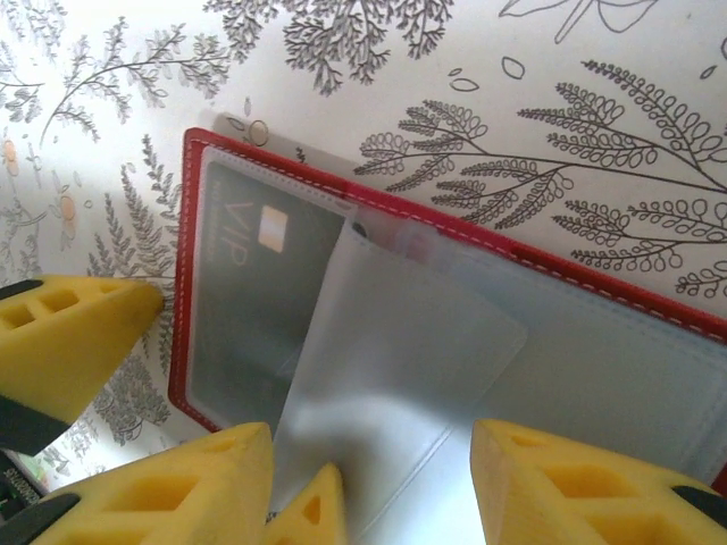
Input: Which sits closer to the camera, point x=477, y=178 or point x=2, y=267, in this frame?
Output: Of the two, point x=477, y=178 and point x=2, y=267, the one nearest the camera is point x=477, y=178.
Input: Point x=264, y=153 — depth?
Output: Looking through the camera, point x=264, y=153 is about 12.5 cm away.
Input: How far off is the frosted plastic sleeve at x=398, y=341 from whoever took this picture?
Output: The depth of the frosted plastic sleeve at x=398, y=341 is 9.9 cm.
